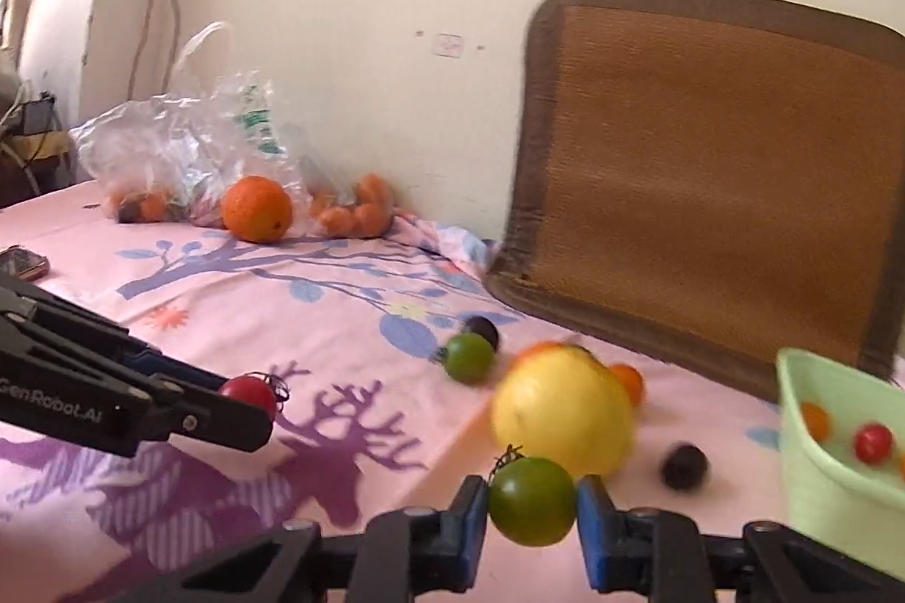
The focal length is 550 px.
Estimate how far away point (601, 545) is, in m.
0.102
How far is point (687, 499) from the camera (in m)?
0.253
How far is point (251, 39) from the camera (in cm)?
57.4
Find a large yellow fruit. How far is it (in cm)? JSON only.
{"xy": [562, 417], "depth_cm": 22.3}
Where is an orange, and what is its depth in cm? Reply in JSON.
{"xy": [256, 209], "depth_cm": 43.3}
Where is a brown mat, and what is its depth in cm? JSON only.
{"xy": [720, 182], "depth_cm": 43.5}
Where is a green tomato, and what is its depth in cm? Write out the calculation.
Position in the image: (531, 500)
Edges: (516, 544), (545, 458)
Size in the image = sqrt((545 - 516)^2 + (544 - 458)^2) = 91 px
Actual size: about 2.4 cm
Distance = focal length * actual size / size in the image = 550 * 2.4 / 91 = 14.5 cm
